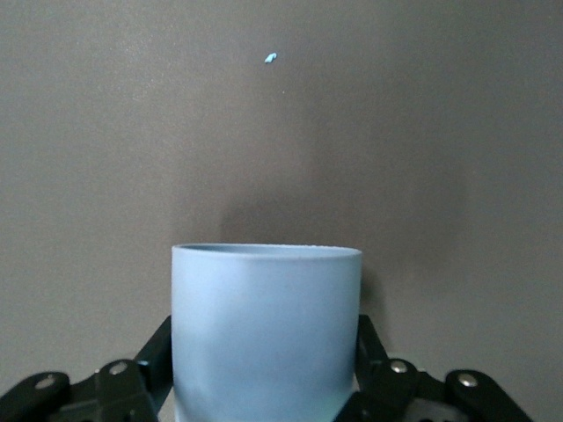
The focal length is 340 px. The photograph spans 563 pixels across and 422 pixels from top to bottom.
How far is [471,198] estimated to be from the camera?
0.599 feet

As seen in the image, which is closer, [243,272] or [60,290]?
[243,272]

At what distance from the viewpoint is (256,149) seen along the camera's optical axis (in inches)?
7.28

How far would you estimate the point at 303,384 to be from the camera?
0.361 feet

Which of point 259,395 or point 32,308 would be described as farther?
point 32,308

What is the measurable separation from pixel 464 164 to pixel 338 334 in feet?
0.408

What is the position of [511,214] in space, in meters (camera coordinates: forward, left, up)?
(0.182, -0.123, -0.001)

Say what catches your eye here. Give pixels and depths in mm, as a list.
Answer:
- cup (266,324): 107 mm

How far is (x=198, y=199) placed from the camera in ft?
0.598

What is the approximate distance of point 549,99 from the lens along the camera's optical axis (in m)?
0.187

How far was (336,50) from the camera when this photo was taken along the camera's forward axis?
19.0cm

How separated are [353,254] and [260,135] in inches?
3.61

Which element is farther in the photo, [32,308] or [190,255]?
[32,308]

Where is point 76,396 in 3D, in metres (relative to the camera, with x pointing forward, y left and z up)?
(0.103, 0.064, -0.057)

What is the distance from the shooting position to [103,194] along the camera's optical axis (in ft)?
0.598

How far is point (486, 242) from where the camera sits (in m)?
0.181

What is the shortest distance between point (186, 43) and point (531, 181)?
0.205 metres

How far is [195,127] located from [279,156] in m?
0.049
